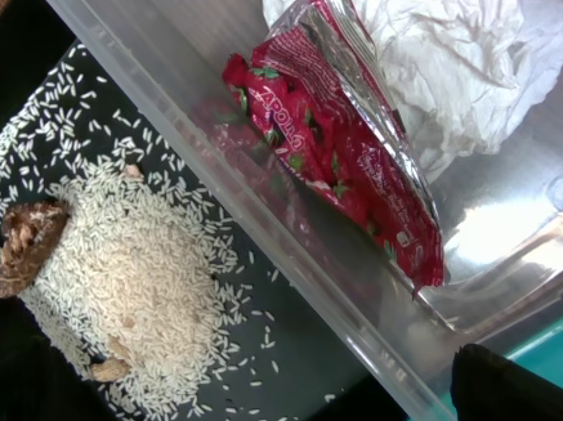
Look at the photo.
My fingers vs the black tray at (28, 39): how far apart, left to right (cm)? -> Estimate: 12.1 cm to the left.
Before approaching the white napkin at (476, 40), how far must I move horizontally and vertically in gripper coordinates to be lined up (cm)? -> The gripper should go 8.5 cm to the right and 6.2 cm up.
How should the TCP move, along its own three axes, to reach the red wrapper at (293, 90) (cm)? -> The hand-frame displacement from the fingertips to the red wrapper at (293, 90) is 1.7 cm to the right, 4.1 cm up and 11.2 cm forward.
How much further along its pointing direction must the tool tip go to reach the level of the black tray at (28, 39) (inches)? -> Still 6.7 in.
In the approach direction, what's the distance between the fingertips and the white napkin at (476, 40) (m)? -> Around 0.102 m to go.
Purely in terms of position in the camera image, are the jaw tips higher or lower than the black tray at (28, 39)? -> In the camera image, the jaw tips appear lower than the black tray at (28, 39).
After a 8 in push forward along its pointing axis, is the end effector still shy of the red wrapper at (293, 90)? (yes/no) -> no
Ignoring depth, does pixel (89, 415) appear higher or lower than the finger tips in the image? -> In the image, pixel (89, 415) appears lower than the finger tips.
